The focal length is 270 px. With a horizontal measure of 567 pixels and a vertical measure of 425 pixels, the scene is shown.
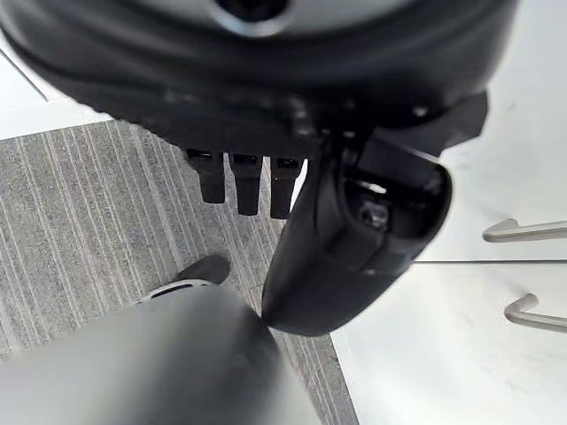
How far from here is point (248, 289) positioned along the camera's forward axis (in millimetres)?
609

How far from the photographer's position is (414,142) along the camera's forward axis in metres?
0.052

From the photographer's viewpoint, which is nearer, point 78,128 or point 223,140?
point 223,140

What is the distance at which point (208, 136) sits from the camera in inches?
2.73

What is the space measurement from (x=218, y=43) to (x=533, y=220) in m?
0.215

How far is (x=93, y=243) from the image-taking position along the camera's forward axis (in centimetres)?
52.9

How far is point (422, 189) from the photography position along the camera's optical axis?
5.6cm

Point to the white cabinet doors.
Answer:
(461, 346)

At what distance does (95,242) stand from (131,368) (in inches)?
23.17

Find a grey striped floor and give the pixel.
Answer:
(98, 212)

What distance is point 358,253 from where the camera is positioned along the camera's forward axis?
0.052 metres

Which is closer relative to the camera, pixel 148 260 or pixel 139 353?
pixel 139 353

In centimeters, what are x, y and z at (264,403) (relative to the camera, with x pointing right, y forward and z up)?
(-0.7, 6.3, -4.2)

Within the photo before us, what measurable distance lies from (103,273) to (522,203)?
649 millimetres

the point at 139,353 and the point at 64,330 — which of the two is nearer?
the point at 139,353

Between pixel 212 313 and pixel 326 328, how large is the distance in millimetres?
35

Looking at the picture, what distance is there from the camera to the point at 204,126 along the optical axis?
0.062 metres

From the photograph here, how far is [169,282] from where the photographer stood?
565 millimetres

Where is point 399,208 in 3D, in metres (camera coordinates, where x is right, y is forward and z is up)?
(0.021, 0.055, 0.003)
